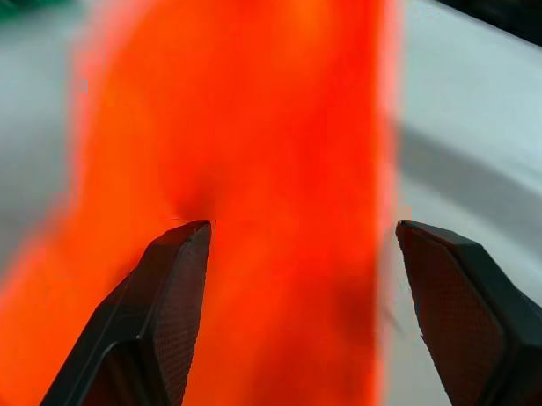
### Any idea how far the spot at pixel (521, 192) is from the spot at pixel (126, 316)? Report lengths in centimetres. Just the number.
28.7

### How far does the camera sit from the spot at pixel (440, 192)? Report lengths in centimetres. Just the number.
22.5

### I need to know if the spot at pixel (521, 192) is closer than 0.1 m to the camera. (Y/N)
N.

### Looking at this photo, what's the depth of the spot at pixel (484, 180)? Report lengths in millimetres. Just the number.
250

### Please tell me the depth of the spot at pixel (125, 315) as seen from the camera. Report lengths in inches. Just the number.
2.4

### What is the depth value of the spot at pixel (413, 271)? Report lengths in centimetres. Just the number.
9.2

